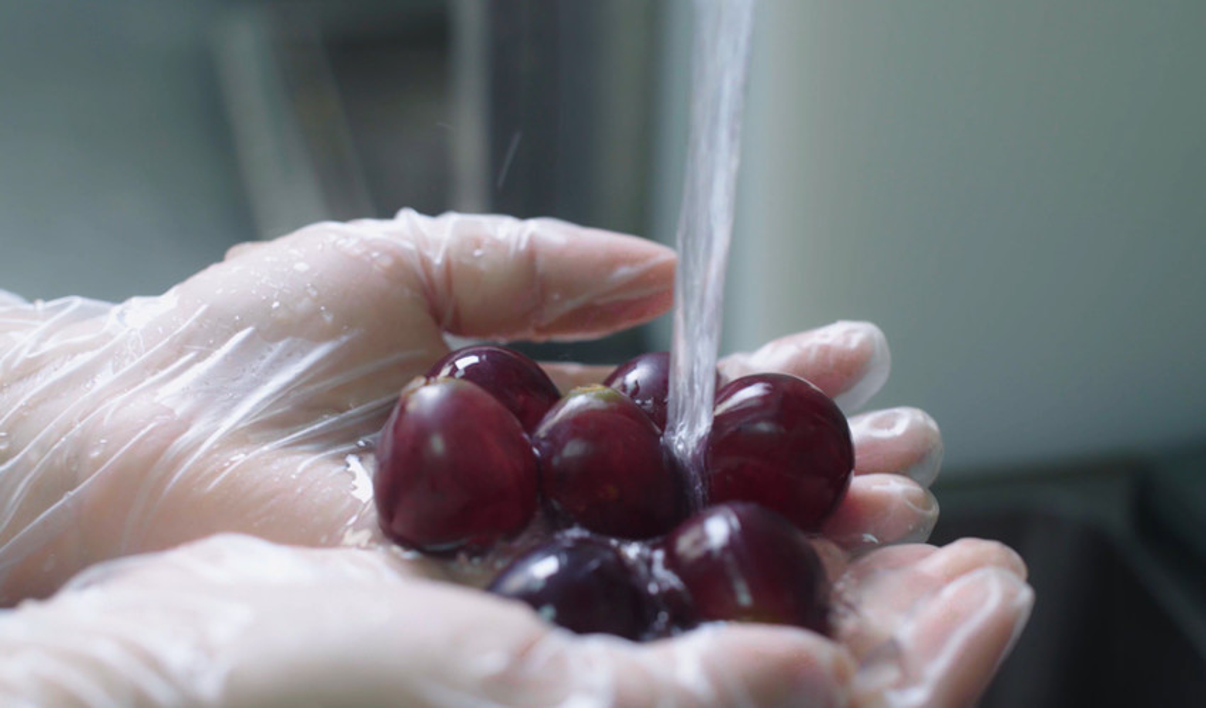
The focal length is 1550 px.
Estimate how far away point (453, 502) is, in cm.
27.7
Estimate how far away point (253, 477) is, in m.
0.322
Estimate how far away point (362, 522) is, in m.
0.309
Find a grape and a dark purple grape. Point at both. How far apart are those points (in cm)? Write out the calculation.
Grape: at (581, 586), depth ≈ 25.3 cm
Dark purple grape: at (453, 468), depth ≈ 27.6 cm
Difference in the image plane ≈ 2.9 cm
Depth difference = 27.6 - 25.3 = 2.3 cm
Distance = √(difference in the image plane² + depth difference²) = √(2.9² + 2.3²) = 3.7 cm
